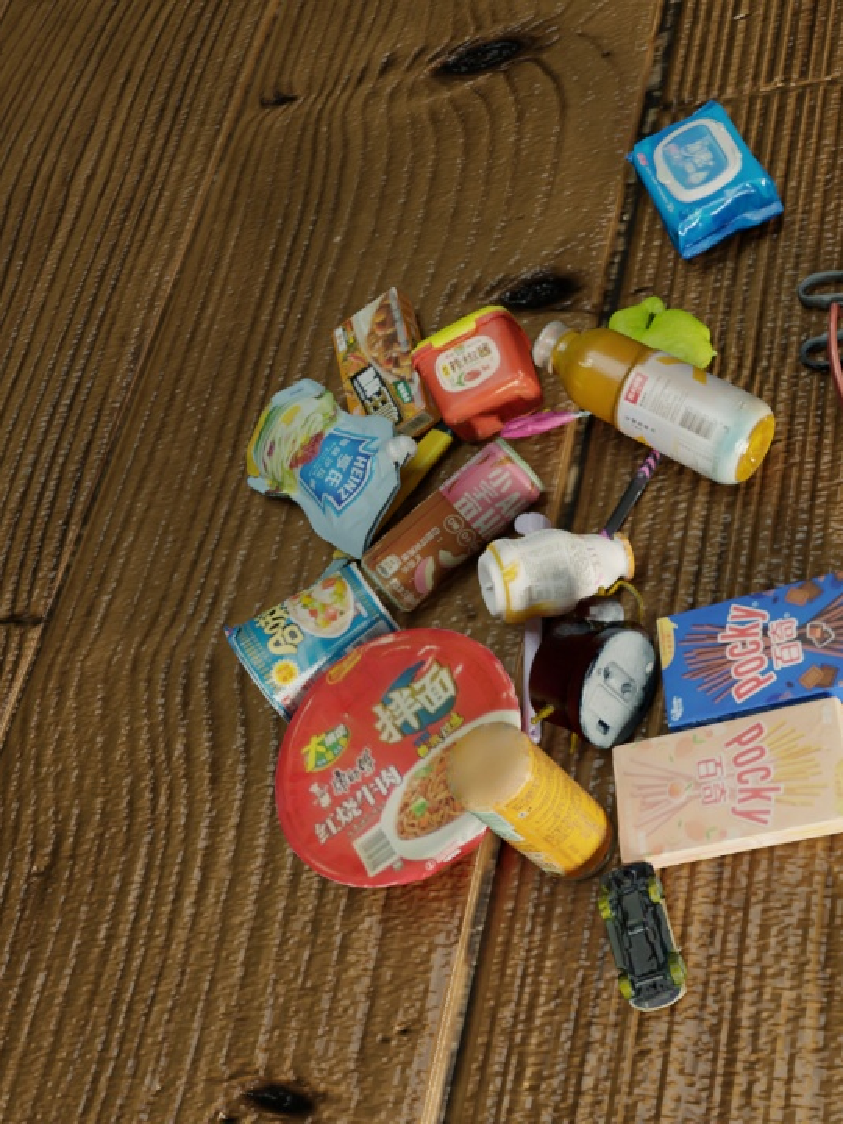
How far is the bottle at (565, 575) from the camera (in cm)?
103.5
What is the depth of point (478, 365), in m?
1.126
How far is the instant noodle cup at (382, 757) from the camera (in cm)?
101.2
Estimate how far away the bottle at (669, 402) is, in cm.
106.3
